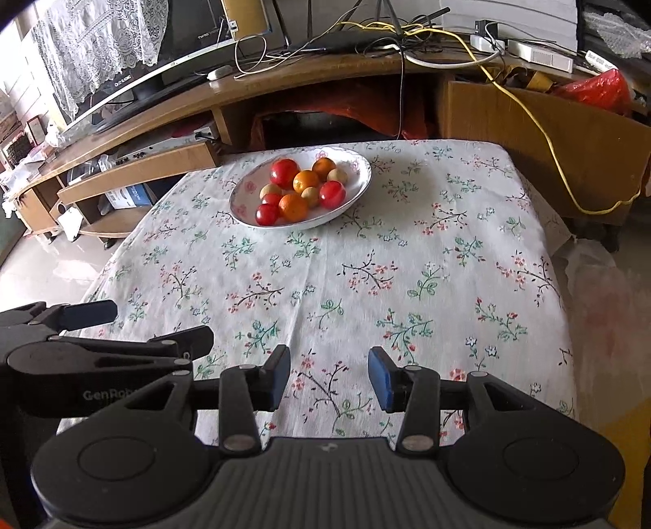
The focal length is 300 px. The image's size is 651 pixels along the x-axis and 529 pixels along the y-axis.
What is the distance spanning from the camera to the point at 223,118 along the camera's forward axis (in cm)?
48.8

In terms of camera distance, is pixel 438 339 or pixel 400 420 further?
pixel 438 339

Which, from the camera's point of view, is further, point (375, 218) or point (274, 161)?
point (274, 161)

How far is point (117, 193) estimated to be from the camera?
76.5 cm

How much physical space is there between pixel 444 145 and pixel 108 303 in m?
0.476

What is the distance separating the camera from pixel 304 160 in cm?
42.3

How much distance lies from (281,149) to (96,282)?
0.389 m

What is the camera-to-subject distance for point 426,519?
0.118 ft

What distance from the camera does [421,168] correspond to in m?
0.388

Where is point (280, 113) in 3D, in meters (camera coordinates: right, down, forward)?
(-0.096, -0.337, 0.531)

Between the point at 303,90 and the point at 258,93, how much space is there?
144 millimetres

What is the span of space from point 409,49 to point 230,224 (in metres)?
0.393

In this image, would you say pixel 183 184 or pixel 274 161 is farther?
pixel 183 184

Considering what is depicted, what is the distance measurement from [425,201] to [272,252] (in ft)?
0.625

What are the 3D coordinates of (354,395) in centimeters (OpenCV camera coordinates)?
(2.0, 8.5, 21.9)

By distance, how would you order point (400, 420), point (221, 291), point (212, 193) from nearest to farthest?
point (400, 420)
point (221, 291)
point (212, 193)

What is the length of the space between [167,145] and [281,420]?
1.999 ft

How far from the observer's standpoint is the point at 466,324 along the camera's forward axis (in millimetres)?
232

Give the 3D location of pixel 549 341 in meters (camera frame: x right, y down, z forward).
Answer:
(0.181, 0.047, 0.196)

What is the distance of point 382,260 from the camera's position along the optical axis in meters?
0.300

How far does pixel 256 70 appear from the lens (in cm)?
48.5

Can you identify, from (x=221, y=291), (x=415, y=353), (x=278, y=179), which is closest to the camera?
(x=415, y=353)

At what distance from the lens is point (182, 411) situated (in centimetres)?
6.6
